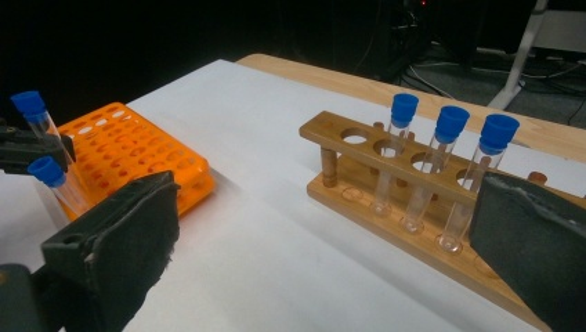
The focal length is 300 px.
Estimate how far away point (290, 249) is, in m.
0.268
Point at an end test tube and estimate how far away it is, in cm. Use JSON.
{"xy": [43, 169], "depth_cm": 20.8}
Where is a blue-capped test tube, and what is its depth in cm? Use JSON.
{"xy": [499, 129], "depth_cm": 16.1}
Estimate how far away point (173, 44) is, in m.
1.194
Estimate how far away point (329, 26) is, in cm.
147.6
